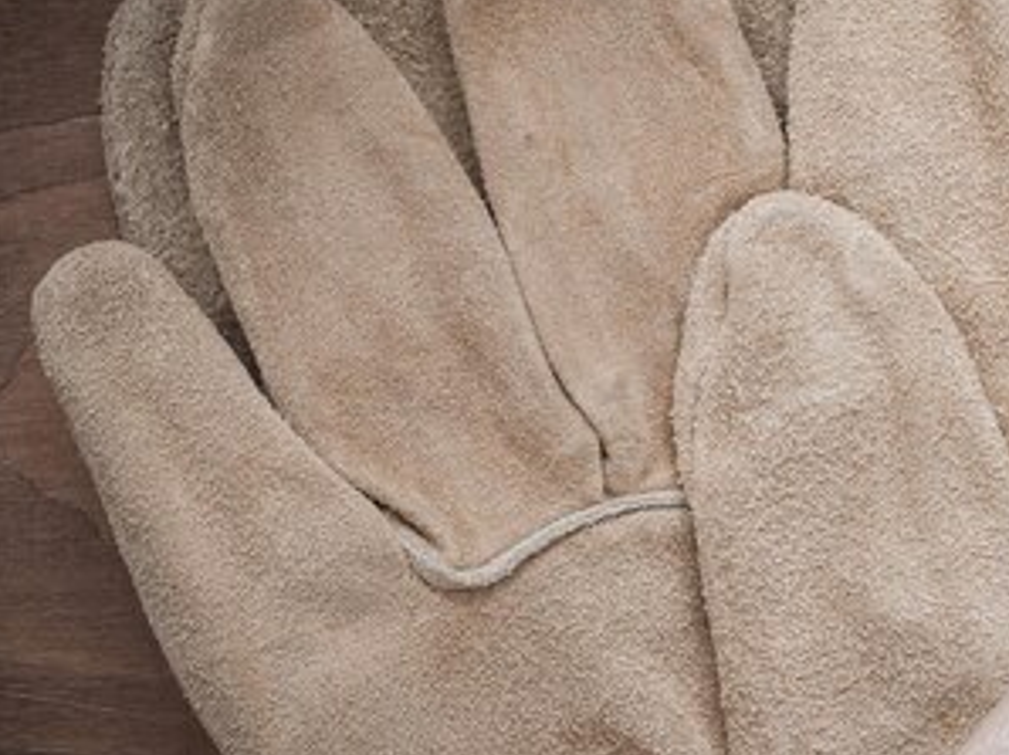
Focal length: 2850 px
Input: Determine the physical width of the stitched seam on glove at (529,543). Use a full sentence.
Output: From the image, the width of the stitched seam on glove at (529,543) is estimated at 3 millimeters.
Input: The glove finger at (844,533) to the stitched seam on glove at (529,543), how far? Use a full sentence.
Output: Going straight from the glove finger at (844,533) to the stitched seam on glove at (529,543) covers 46 millimeters.
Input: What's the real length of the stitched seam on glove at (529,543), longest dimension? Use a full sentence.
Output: The real-world length of the stitched seam on glove at (529,543) comes to approximately 40 millimeters.
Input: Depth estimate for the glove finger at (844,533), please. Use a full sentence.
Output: In camera coordinates, the glove finger at (844,533) has a depth of 418 millimeters.
